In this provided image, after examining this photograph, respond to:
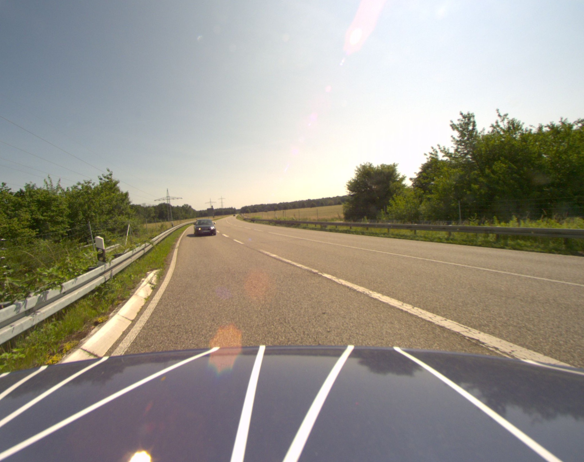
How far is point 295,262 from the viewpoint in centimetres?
948

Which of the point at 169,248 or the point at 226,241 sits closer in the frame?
the point at 169,248

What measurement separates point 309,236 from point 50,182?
20.3m

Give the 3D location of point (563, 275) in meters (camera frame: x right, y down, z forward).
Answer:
(6.70, 1.07, 7.47)

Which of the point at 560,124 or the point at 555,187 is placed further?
the point at 560,124

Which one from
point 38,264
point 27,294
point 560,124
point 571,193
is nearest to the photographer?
point 27,294

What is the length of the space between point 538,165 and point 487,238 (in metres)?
8.66

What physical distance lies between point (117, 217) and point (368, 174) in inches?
1040

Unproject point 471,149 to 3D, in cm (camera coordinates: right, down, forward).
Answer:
(1415, -660, 2243)

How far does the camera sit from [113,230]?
19.4 m

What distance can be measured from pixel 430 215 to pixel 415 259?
14.5 m

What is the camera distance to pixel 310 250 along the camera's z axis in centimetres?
1250

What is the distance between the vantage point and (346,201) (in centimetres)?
3353

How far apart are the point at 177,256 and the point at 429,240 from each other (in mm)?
12337

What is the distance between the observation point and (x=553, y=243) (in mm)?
10708

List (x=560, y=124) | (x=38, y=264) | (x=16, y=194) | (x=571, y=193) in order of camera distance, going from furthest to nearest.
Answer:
(x=560, y=124), (x=571, y=193), (x=16, y=194), (x=38, y=264)

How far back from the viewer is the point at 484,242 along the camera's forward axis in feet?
39.8

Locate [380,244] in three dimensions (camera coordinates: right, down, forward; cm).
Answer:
(438, 68, 1412)

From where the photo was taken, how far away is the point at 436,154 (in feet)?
79.0

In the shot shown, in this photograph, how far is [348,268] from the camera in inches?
332

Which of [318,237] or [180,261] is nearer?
[180,261]

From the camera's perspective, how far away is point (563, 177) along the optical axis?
53.1 feet

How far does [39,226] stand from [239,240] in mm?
10344
